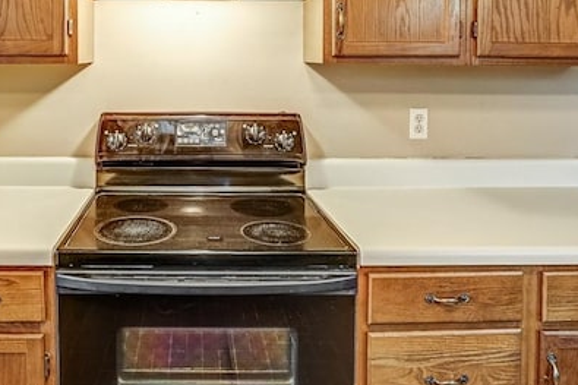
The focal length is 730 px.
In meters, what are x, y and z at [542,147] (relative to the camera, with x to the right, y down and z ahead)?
(0.85, -0.16, 2.57)

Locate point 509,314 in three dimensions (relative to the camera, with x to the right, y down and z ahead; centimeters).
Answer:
(52, 29, 183)

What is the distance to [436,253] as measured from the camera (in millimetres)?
1780

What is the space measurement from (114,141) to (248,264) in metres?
0.83

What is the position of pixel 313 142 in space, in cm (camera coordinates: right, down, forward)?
(8, -17, 248)

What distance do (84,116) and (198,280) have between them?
96cm

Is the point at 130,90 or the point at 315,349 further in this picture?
the point at 130,90

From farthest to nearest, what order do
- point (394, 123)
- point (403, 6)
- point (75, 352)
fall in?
1. point (394, 123)
2. point (403, 6)
3. point (75, 352)

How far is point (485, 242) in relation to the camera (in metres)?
1.84

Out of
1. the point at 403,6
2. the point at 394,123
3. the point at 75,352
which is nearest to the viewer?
the point at 75,352

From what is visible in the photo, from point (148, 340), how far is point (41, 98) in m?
1.06

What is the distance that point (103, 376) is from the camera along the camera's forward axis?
1704 millimetres

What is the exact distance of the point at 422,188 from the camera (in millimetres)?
2496

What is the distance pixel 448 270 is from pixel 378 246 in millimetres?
173

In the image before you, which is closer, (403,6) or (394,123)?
(403,6)

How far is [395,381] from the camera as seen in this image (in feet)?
5.92

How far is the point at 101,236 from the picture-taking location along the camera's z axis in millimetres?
1824

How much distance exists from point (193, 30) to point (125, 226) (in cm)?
79

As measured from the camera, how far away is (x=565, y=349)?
185cm

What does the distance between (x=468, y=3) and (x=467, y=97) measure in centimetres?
45

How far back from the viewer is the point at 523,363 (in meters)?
1.85

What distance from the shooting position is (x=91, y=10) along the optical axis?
7.59 ft
